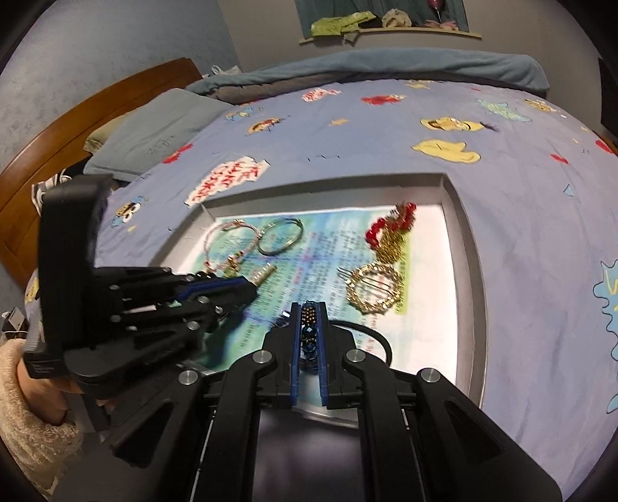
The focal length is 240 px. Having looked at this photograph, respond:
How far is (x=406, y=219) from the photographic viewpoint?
7.29 inches

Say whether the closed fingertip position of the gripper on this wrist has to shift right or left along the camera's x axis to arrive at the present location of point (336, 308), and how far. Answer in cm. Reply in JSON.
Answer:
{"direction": "right", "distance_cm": 2.0}

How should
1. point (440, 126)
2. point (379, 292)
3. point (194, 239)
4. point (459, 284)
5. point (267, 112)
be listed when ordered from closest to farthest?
point (459, 284) → point (379, 292) → point (194, 239) → point (440, 126) → point (267, 112)

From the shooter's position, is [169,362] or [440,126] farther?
[440,126]

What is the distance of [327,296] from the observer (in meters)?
0.169

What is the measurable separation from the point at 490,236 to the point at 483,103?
547 mm

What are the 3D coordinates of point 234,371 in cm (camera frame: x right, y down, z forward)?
(-2.4, 4.0, 7.1)

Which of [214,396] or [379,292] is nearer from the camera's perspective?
[214,396]

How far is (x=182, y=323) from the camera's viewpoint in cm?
12.1

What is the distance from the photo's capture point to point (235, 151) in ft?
1.614

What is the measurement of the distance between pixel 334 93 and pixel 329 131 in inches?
16.31

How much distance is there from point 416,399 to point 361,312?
9.2 cm

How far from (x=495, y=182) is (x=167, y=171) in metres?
0.707

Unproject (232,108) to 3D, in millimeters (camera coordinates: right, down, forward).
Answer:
(-354, -704, 959)

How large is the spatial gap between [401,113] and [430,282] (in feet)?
1.435

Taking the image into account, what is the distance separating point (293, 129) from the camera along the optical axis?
1.611ft

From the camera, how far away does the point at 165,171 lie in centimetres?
55.4

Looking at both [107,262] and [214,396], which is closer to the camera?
[214,396]

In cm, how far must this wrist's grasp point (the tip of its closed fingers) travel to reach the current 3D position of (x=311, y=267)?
7.0

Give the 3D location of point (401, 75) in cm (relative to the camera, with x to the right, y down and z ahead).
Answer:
(39.7, -73.7, 71.6)

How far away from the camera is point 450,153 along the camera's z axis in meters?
0.258

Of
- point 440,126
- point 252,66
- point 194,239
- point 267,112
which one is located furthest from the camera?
point 252,66

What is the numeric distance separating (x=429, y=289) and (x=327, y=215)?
4.92 inches

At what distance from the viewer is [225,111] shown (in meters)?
0.938

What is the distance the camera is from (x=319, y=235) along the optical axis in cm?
21.7

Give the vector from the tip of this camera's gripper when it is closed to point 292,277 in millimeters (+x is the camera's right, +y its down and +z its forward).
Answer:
(-12, -17, 65)

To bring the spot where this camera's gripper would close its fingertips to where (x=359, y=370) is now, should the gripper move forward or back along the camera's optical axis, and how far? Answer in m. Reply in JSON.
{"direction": "back", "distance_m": 0.056}
